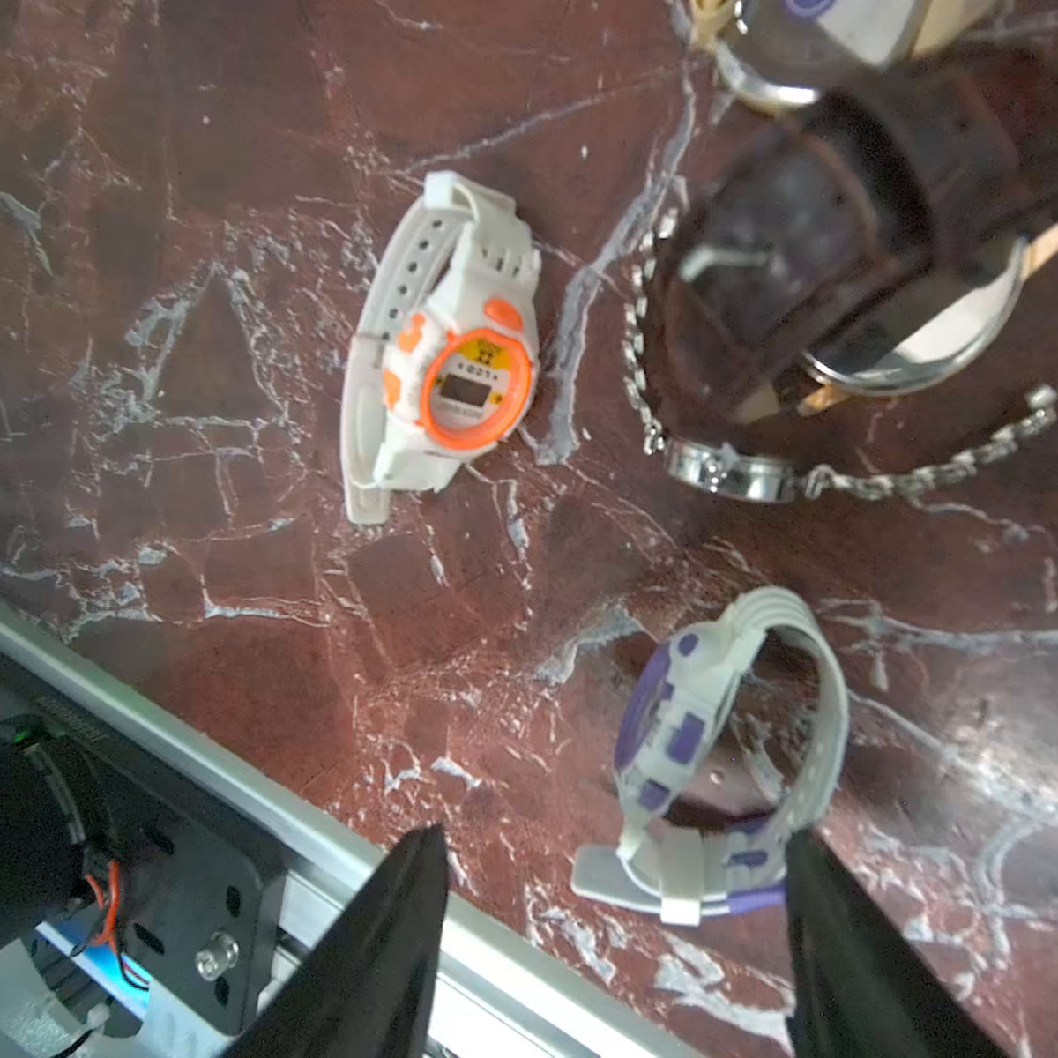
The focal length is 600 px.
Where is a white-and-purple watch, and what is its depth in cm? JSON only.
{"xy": [676, 872], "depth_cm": 12.7}
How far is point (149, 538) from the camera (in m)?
0.194
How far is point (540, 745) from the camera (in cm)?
15.2
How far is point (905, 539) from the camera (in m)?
0.115
